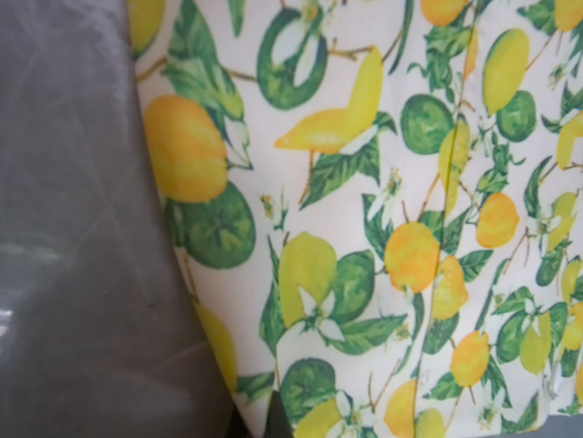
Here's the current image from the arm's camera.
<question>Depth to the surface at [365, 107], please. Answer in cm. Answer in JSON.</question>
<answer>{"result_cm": 10}</answer>
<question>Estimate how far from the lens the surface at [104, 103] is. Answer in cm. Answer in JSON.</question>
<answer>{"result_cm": 7}</answer>
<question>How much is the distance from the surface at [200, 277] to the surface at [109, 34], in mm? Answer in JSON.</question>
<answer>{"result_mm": 55}</answer>
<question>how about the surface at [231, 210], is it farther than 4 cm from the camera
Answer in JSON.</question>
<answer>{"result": true}</answer>
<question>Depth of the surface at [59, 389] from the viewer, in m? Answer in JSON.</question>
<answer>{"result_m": 0.07}</answer>
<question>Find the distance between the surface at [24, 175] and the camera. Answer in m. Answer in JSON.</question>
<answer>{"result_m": 0.06}</answer>
